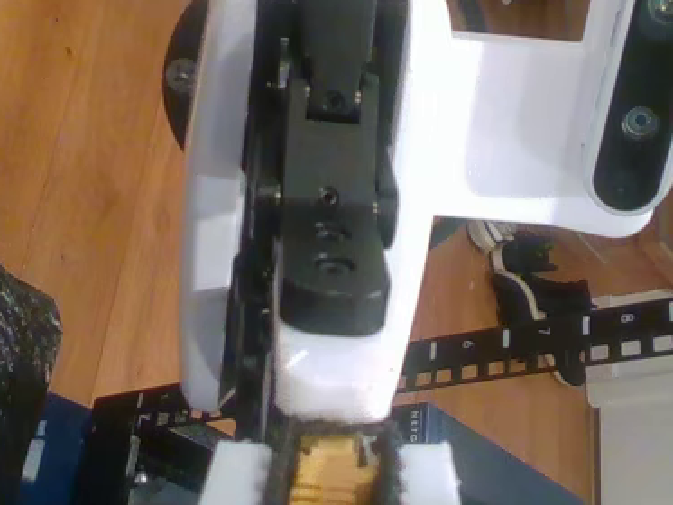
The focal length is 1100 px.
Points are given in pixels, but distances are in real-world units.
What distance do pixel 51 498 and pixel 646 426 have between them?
3224 millimetres

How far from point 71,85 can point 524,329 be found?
1579 mm

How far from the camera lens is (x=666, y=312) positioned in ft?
1.77

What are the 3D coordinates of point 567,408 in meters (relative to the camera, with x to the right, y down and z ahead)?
(0.723, 0.488, 3.461)

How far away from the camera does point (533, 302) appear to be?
10.093 feet

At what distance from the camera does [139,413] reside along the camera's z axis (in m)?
0.74

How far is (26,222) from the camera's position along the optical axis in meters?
1.86

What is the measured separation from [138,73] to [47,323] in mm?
1557

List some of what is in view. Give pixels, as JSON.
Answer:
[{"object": "orange-yellow boot", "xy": [327, 496]}]

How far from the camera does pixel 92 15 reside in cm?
208.3

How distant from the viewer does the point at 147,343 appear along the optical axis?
2062 millimetres

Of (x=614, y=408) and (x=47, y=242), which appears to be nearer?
(x=47, y=242)

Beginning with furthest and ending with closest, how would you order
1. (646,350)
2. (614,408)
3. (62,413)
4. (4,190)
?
(614,408) > (4,190) > (62,413) > (646,350)

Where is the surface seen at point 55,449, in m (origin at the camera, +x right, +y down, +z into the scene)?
(-0.183, 0.129, 0.721)

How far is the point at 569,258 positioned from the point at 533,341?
9.258 ft

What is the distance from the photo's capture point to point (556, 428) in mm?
3357

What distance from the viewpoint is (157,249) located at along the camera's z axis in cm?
212.9

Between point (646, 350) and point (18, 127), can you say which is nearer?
point (646, 350)
